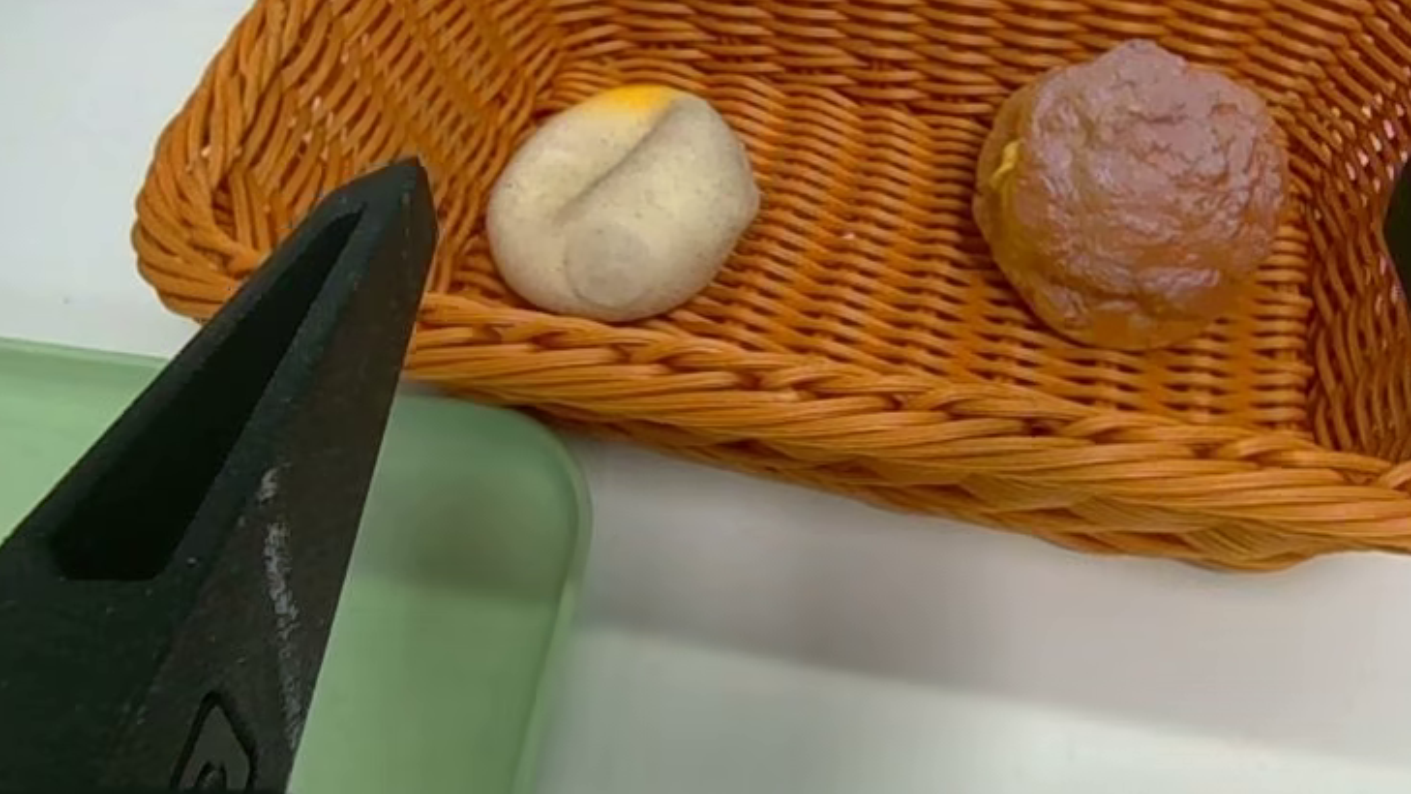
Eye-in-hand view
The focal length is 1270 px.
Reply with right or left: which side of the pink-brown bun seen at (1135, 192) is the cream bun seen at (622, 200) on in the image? Left.
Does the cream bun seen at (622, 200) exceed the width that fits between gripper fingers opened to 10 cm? No.
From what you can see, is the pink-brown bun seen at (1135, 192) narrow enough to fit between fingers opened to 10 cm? Yes.
